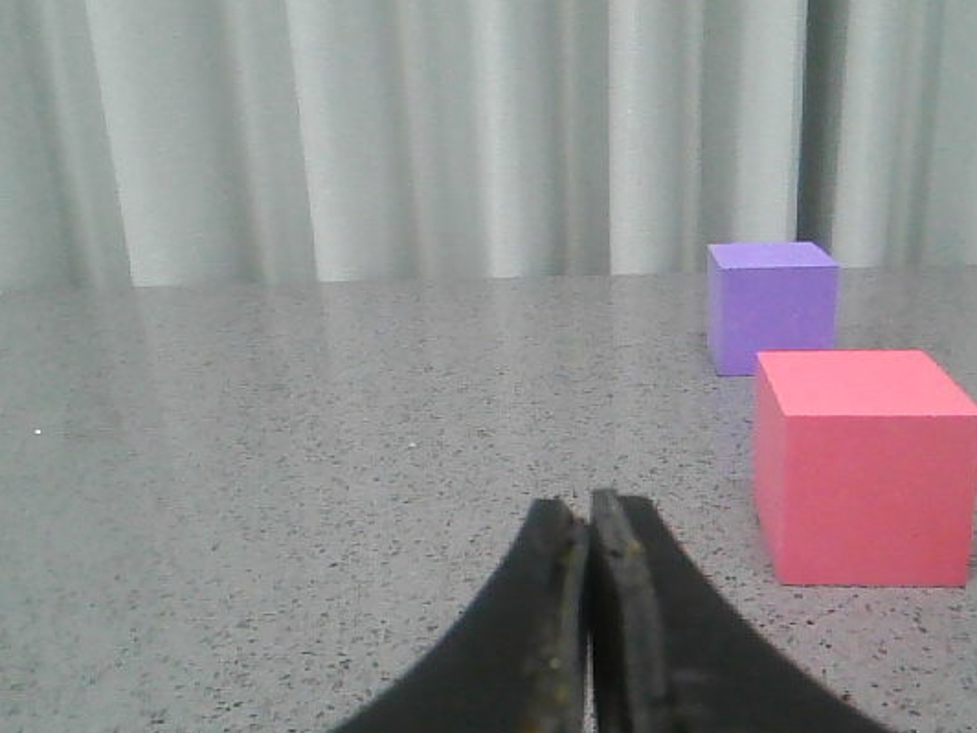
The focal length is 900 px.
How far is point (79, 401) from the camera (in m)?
0.48
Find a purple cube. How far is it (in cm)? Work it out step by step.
Position in the image: (770, 291)
Endpoints: (709, 308), (834, 308)
Size in pixels = 834 - 709 = 125 px
Physical size: about 6.5 cm
Depth = focal length * physical size / size in pixels = 900 * 6.5 / 125 = 46.8 cm
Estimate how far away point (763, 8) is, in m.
0.66
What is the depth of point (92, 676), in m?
0.26
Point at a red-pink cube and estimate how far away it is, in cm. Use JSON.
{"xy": [867, 434], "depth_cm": 27.8}
